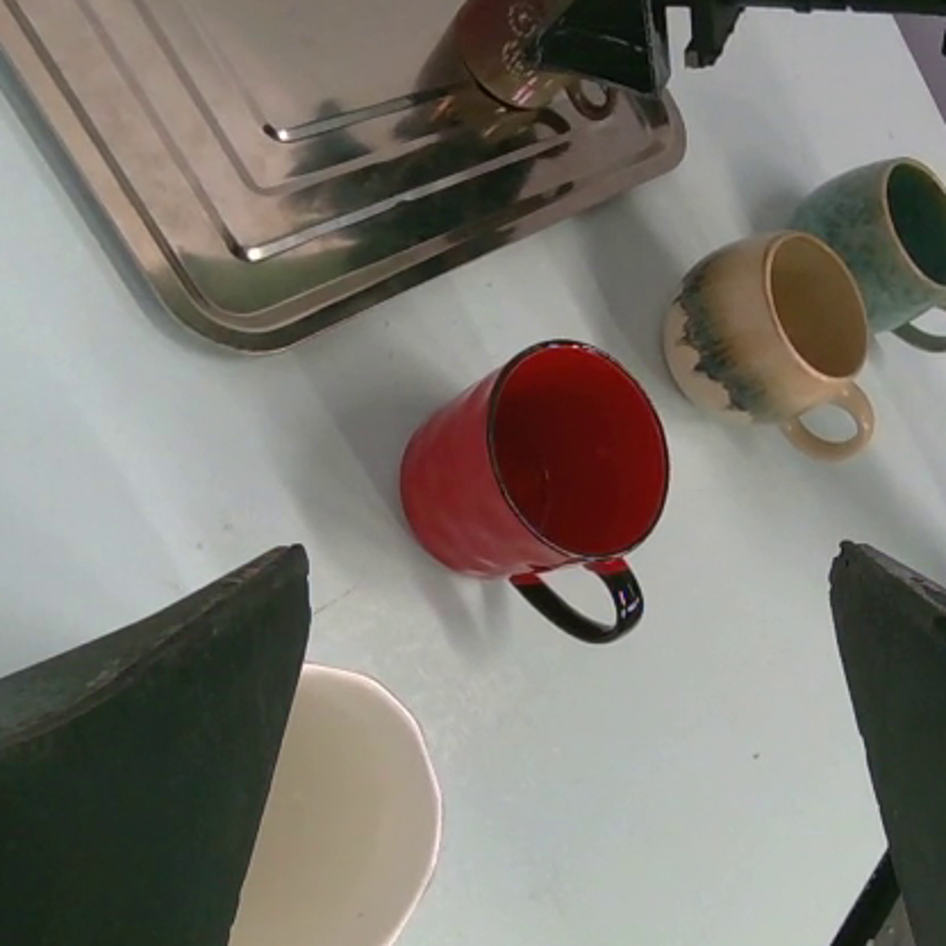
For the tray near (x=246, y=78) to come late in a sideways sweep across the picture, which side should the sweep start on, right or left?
Right.

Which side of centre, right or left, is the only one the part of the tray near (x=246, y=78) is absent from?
Right.

